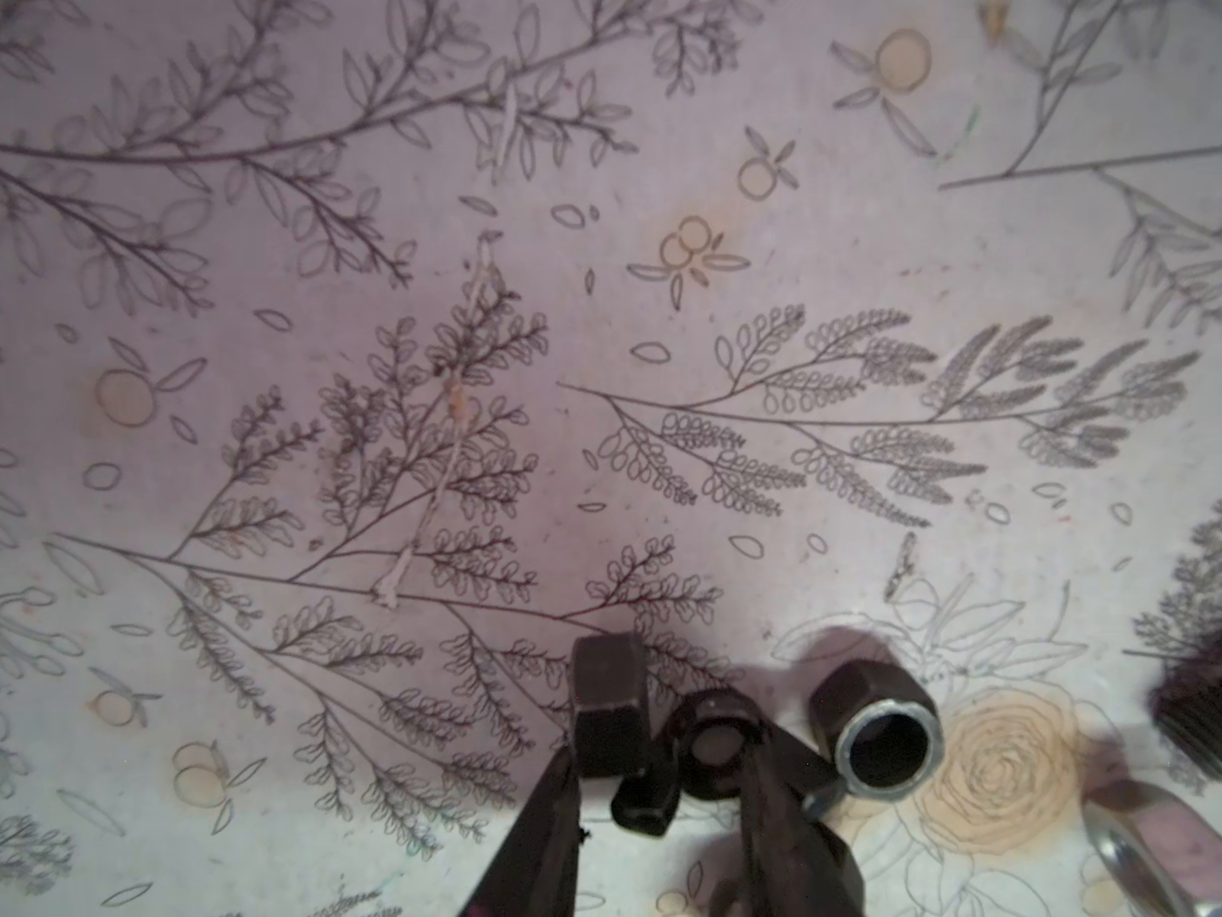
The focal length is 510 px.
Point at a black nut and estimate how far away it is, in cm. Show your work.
Pixel: (874, 714)
Edge pixels: (831, 759), (927, 694)
Apparent size = √((927 - 831)² + (759 - 694)²) = 116 px
Physical size ≈ 2.1 cm
Distance = focal length · physical size / apparent size = 510 · 2.1 / 116 = 9.2 cm
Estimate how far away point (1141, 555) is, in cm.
10.1
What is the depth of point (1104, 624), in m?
0.10
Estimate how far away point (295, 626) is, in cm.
9.4
